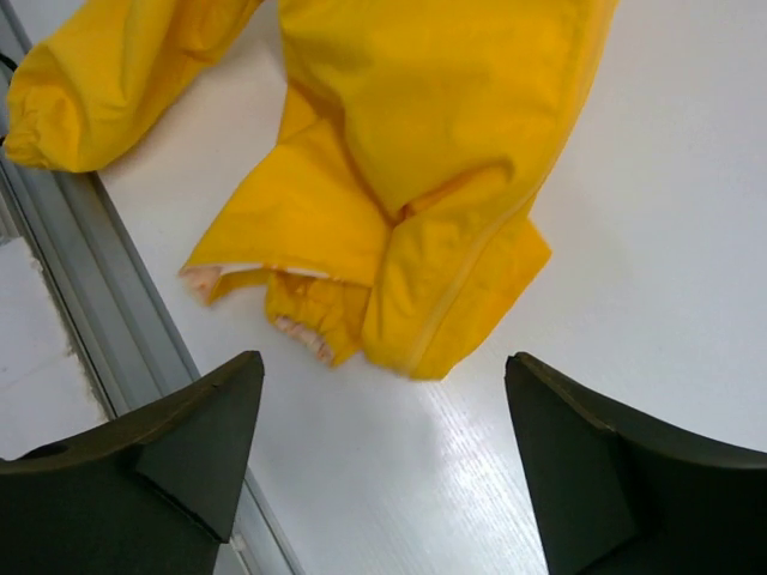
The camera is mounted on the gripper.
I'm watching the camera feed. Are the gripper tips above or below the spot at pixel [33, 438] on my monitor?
above

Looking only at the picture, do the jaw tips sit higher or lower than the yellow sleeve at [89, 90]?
lower

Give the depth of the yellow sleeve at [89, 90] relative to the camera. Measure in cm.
39 centimeters

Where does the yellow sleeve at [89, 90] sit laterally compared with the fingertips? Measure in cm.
25 centimeters left

